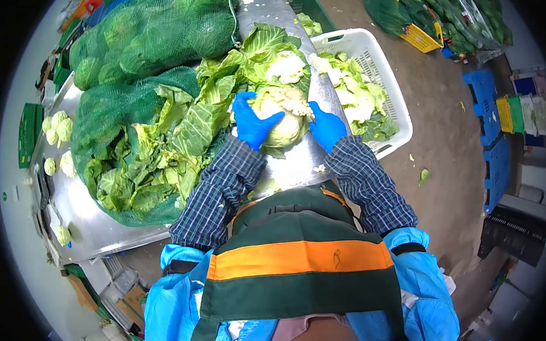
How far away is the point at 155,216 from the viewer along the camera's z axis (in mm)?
490

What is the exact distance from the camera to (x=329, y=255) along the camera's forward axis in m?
0.19

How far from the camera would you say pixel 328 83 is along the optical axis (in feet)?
1.72

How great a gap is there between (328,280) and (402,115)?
88.8 centimetres

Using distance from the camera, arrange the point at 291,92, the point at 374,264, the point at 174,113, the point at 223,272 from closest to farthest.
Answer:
the point at 374,264, the point at 223,272, the point at 291,92, the point at 174,113

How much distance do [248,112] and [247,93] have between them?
0.150 feet

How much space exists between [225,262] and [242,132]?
0.871 feet

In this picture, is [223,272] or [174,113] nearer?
[223,272]

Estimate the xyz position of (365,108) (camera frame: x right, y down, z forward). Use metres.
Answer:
(0.416, -0.287, 0.743)

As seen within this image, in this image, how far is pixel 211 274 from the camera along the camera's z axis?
19.6 centimetres

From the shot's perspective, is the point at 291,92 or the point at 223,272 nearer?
the point at 223,272

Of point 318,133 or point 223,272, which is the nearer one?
point 223,272

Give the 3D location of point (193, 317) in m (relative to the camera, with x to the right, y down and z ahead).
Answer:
(-0.091, 0.160, 0.143)

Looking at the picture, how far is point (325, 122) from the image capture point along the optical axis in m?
0.39

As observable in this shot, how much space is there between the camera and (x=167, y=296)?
0.14 m

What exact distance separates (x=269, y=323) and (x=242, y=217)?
13.43 inches

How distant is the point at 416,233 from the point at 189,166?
0.58 meters

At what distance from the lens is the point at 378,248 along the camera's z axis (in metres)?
0.19

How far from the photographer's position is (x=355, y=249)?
7.71 inches

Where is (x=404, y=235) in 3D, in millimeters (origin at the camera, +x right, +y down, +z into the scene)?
(212, 106, 235)

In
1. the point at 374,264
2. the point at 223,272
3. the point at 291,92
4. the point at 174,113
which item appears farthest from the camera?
the point at 174,113

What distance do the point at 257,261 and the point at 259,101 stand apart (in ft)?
1.08

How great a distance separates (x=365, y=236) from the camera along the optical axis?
219mm
